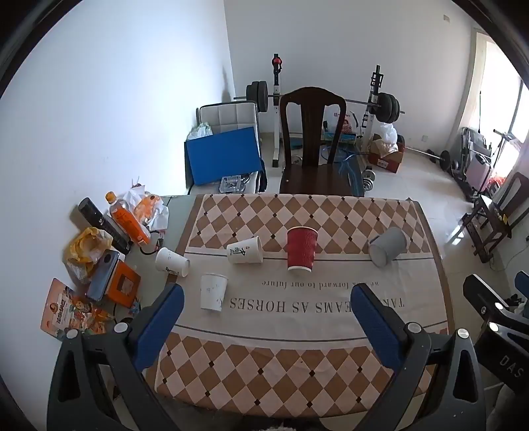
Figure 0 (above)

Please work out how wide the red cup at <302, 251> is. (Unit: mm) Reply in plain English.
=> It's about 81 millimeters across.
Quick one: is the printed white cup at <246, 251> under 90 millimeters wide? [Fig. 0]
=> Yes
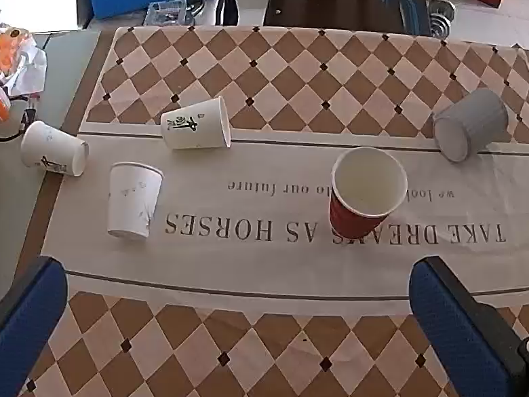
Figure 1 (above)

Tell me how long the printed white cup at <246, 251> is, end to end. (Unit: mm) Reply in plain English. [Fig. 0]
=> My estimate is 98 millimeters.
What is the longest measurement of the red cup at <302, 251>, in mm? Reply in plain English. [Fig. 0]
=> 115 millimeters end to end.
